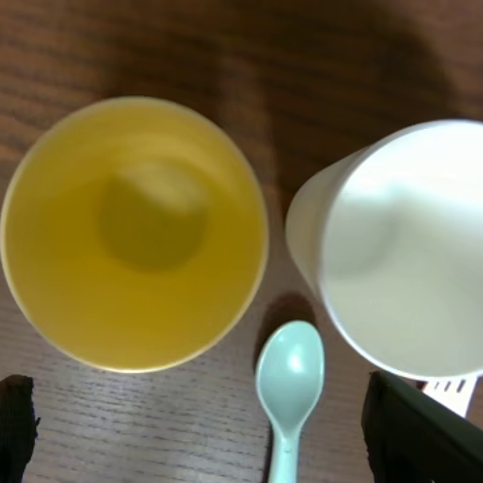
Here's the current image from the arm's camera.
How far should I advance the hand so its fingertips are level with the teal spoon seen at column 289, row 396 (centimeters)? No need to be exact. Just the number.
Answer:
9
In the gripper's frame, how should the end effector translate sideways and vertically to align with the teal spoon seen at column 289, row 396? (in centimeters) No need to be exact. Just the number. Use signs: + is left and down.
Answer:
[-5, 9]
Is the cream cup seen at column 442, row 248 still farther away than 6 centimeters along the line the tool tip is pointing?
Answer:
Yes.
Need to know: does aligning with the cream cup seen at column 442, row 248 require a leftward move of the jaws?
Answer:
No.
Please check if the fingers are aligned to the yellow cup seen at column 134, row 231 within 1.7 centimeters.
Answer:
No.
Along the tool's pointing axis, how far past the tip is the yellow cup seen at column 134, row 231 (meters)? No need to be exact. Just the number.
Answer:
0.12
